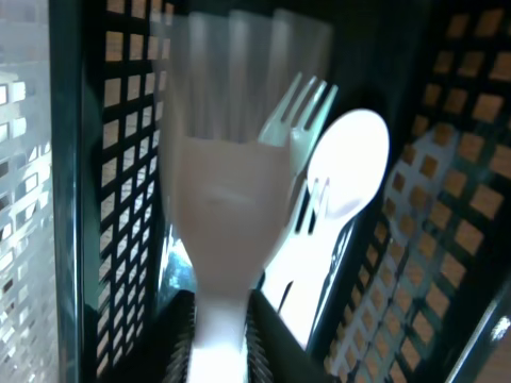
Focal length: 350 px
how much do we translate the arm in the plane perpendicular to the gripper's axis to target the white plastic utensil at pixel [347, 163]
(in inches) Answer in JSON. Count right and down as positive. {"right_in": 2.3, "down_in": -0.6}
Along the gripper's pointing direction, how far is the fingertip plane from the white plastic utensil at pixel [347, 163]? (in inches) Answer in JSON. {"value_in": 3.1}
